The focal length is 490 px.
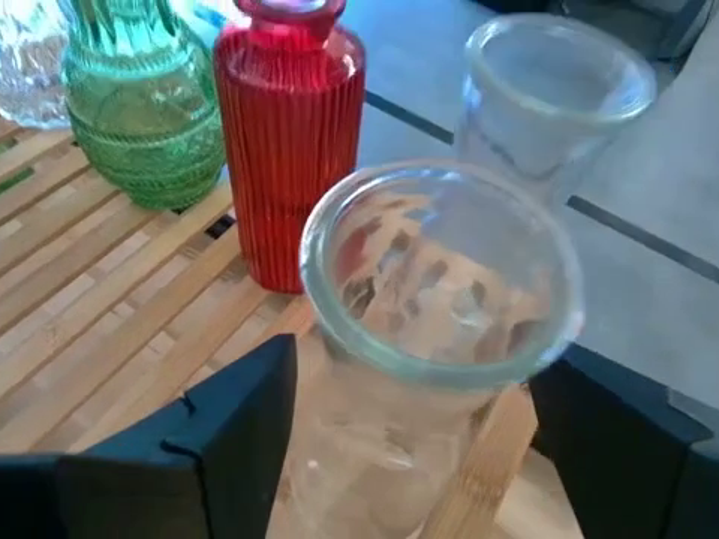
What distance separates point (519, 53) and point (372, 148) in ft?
5.86

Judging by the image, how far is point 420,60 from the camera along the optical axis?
2.26 m

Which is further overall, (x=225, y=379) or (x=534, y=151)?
(x=534, y=151)

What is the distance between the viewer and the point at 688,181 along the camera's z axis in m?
1.93

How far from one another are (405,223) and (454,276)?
1.4cm

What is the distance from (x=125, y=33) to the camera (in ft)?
0.62

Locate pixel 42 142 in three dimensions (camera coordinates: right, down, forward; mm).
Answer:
(-183, -73, 280)

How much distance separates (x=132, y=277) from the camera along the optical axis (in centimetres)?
23.6

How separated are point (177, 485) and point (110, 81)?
7.66 inches

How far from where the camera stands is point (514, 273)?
90 millimetres

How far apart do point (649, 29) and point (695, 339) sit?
1.96m

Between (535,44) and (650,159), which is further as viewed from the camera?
(650,159)

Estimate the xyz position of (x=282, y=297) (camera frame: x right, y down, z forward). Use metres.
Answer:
(-0.037, 0.014, 0.237)

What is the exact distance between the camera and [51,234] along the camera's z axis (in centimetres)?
24.6

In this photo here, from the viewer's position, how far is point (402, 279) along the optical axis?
98mm

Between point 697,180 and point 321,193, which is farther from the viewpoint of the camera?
point 697,180

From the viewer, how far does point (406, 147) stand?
1.89 metres
